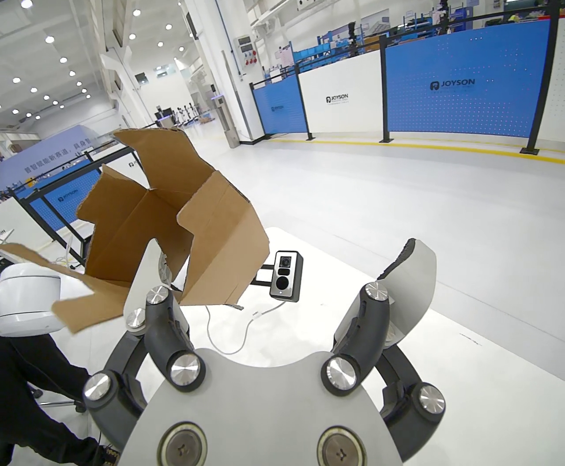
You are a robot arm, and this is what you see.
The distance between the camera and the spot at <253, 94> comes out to 396 centimetres.
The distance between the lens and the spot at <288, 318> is 50 centimetres.
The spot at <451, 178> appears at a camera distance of 163 centimetres.
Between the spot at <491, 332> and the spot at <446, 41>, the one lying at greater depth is the spot at <446, 41>.
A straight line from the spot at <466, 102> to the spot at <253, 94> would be 336 centimetres long.
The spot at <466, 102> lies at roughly 178 centimetres from the camera.
